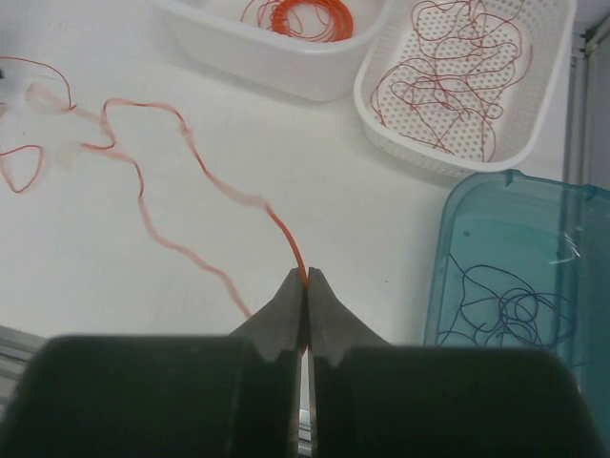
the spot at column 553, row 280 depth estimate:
0.503 m
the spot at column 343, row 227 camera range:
0.523 m
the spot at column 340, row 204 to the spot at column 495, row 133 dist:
0.258 m
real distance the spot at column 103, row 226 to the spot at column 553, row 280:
0.630 m
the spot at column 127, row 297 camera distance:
0.499 m
